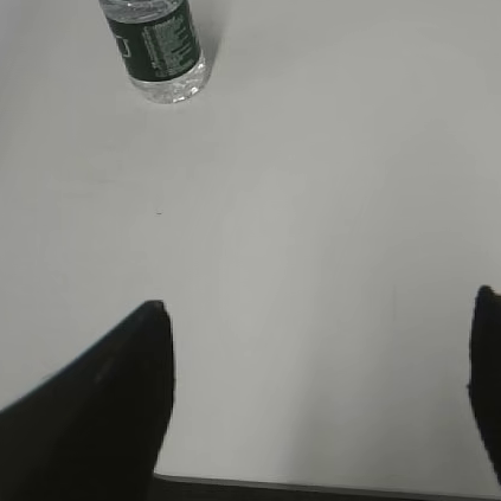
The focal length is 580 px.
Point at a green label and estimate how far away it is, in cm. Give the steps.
Position in the image: (160, 49)
Edges: (122, 54), (195, 34)
Span in the image = √((195 - 122)² + (54 - 34)²) = 76 px
Actual span ≈ 5.5 cm
Depth = focal length × actual span / span in the image = 580 × 5.5 / 76 = 42.0 cm
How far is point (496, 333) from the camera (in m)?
0.103
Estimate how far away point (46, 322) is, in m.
0.359
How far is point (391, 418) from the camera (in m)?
0.323
